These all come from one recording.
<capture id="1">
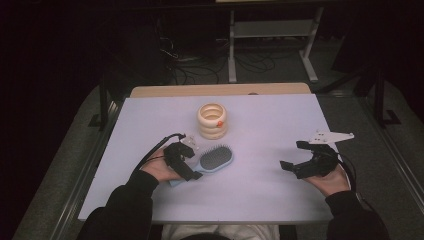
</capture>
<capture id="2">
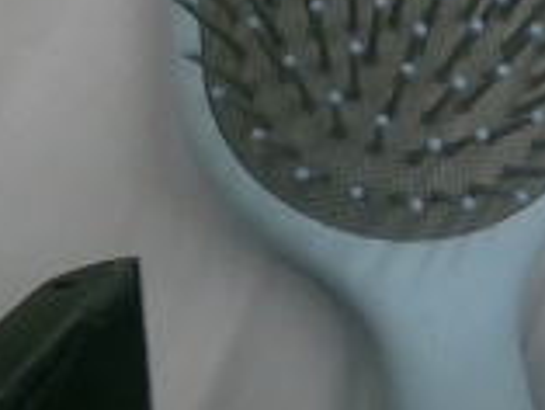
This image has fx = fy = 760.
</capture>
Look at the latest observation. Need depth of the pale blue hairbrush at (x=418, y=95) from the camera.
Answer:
Approximately 4.2 in.
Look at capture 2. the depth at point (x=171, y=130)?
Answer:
Approximately 5.3 in.
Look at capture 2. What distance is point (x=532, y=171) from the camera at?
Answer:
Approximately 4.1 in.
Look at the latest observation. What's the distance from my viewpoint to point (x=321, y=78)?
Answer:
Approximately 4.3 in.
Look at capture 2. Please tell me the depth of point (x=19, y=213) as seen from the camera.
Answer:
Approximately 5.3 in.
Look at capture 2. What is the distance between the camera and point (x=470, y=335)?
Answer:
Approximately 4.1 in.
